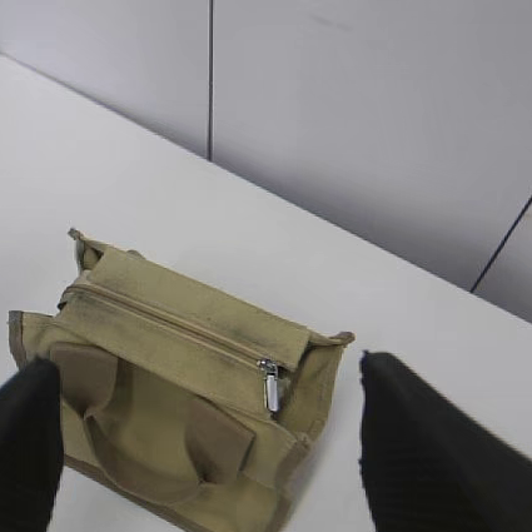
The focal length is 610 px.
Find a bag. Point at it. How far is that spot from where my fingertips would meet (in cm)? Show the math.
Where the fingertips would meet: pixel (213, 406), depth ≈ 12.1 cm
Bag: pixel (144, 328), depth ≈ 45.5 cm
Forward = object depth − fingertip depth = 45.5 − 12.1 = 33.4 cm
Right of the fingertips ≈ -5.4 cm
Down from the fingertips ≈ 1.2 cm
Distance = √(forward² + right² + down²) = √(33.4² + (-5.4)² + 1.2²) = 33.9 cm
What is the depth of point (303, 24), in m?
0.61
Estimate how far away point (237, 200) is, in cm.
76.8
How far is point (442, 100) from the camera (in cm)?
58.9
